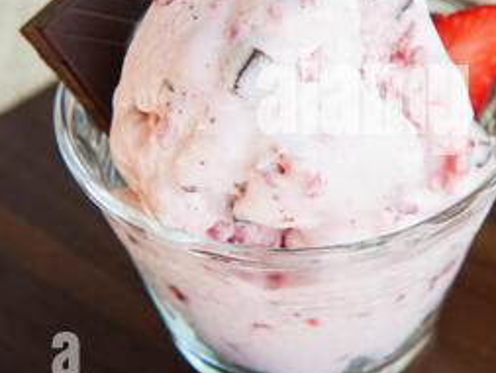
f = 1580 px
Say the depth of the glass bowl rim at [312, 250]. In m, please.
I'd say 0.261 metres.
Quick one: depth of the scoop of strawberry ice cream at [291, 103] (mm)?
That's 264 millimetres.
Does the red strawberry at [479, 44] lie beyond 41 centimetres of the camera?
No
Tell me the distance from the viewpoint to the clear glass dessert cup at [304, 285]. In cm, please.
Estimated at 27.0 centimetres.
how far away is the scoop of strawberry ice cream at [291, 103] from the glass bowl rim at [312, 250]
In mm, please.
Estimated: 25 millimetres.
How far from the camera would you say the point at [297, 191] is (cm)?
The camera is 26.5 centimetres from the point at [297, 191].
